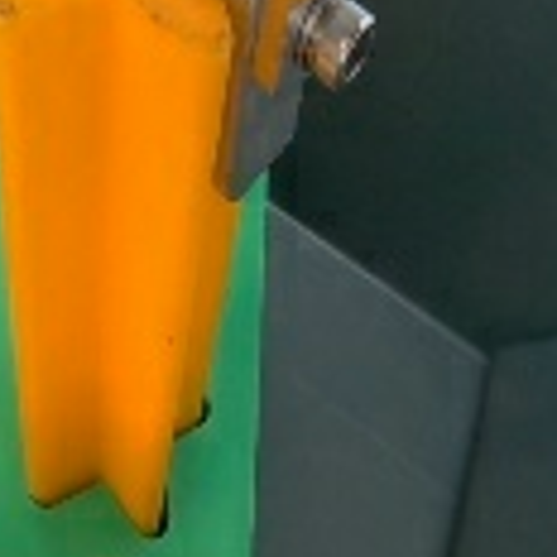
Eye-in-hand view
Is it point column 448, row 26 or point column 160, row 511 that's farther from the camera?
point column 448, row 26

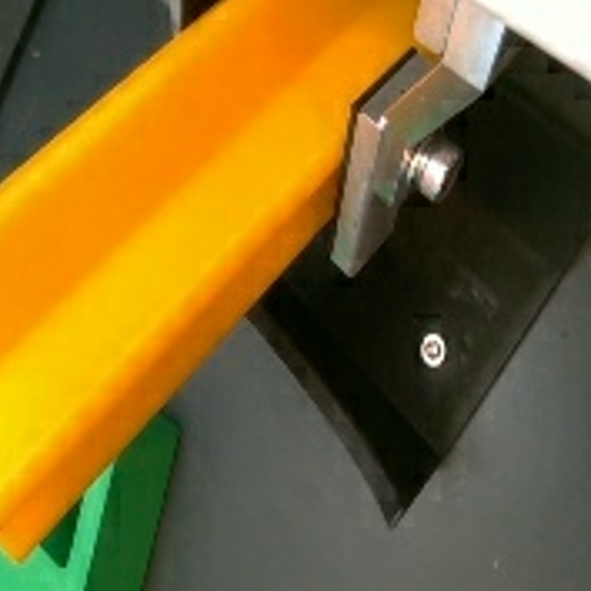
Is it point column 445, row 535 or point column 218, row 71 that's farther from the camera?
point column 445, row 535

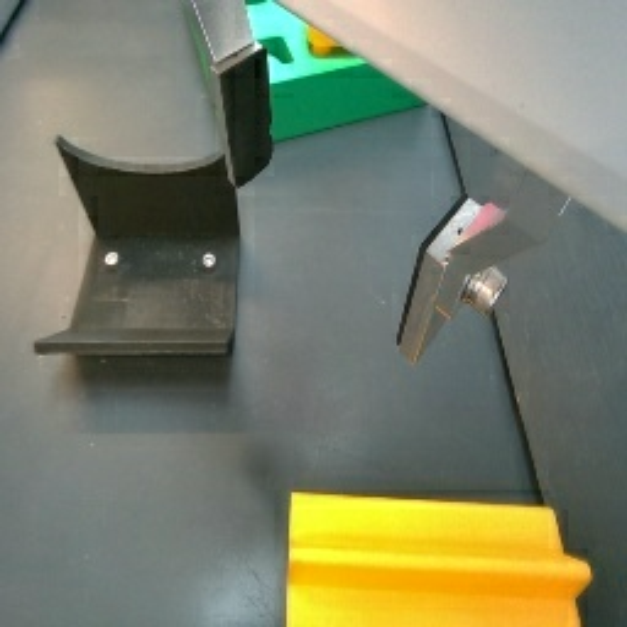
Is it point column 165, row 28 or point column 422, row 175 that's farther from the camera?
point column 165, row 28

